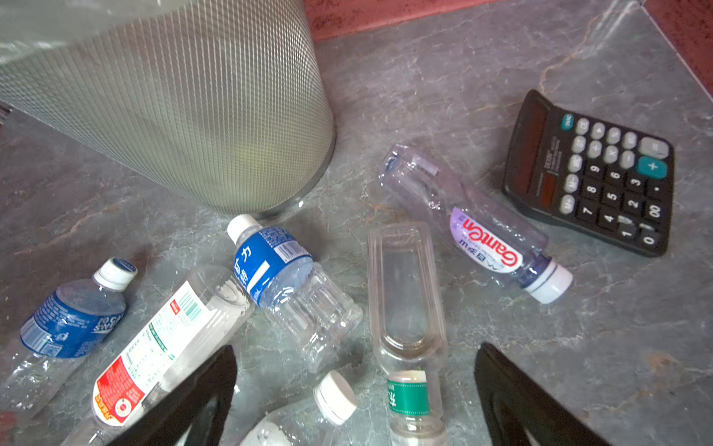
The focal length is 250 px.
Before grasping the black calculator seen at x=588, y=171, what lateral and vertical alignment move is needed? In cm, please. Right: 22.5 cm and up: 1.8 cm
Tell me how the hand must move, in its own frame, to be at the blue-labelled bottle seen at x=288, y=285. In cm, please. Left: 5.2 cm, down: 5.6 cm and forward: 10.4 cm
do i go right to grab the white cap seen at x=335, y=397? No
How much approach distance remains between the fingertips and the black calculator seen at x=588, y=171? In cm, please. About 16.4 cm
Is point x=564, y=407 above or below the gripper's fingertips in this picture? Below
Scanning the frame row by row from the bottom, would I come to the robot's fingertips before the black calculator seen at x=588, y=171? Yes
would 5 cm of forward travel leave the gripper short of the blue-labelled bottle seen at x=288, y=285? Yes
